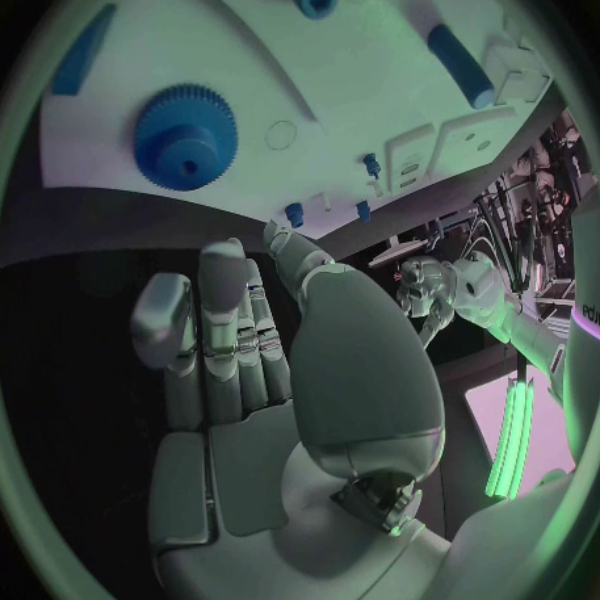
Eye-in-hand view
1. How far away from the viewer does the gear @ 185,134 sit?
5.5 centimeters, roughly.
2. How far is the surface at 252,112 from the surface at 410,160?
Looks like 17.2 centimeters.
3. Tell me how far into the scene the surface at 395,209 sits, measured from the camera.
Maybe 33.3 centimeters.
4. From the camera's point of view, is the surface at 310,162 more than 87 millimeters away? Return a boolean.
True
